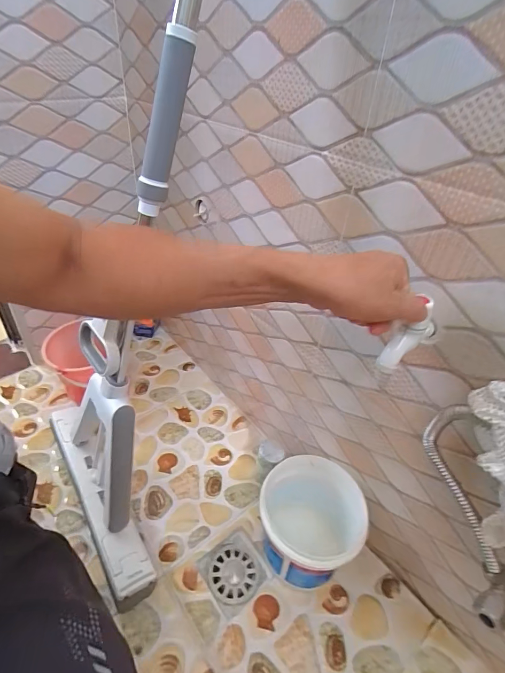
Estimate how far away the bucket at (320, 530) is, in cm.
59.2
